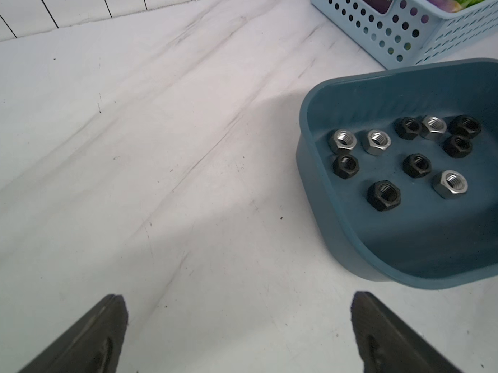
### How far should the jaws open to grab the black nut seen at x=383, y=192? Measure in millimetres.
28

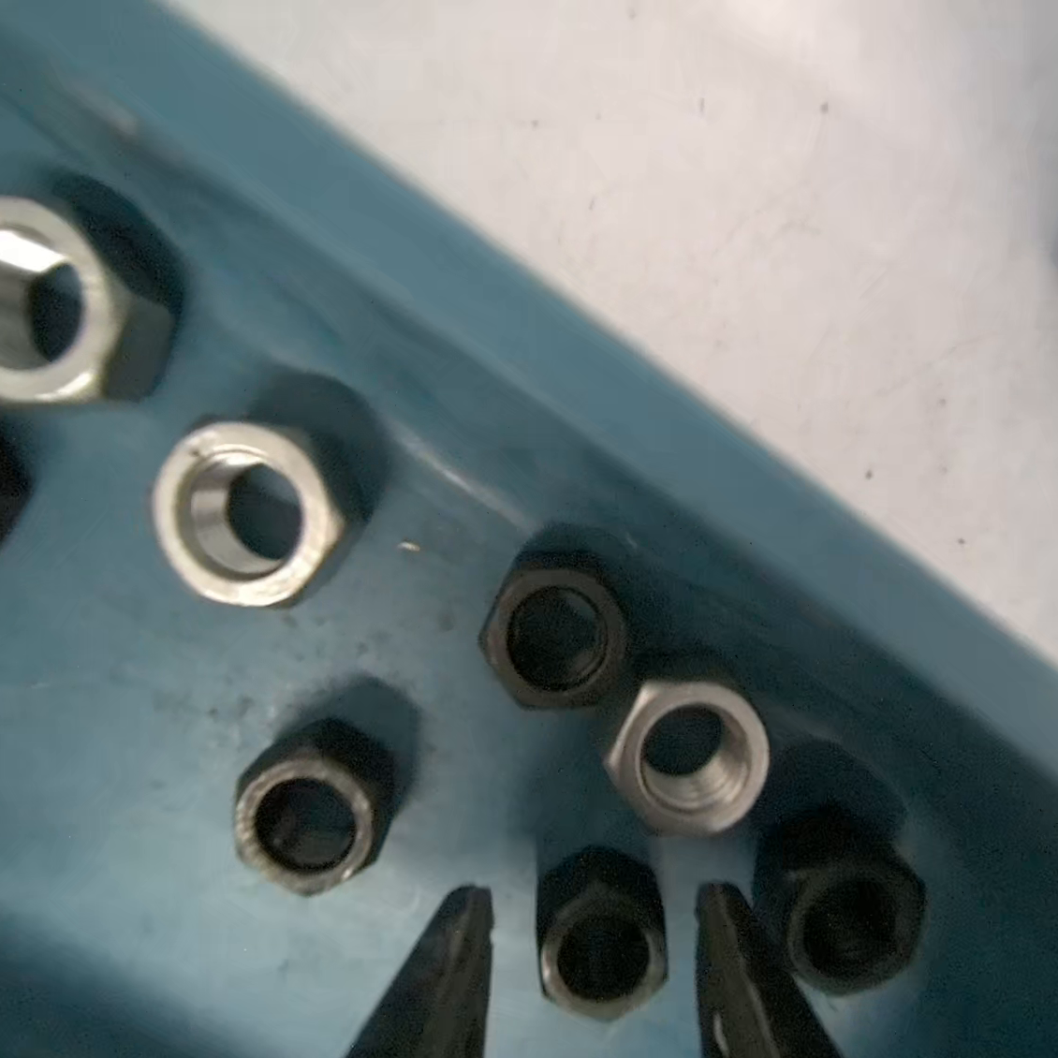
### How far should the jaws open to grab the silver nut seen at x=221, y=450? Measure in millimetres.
23

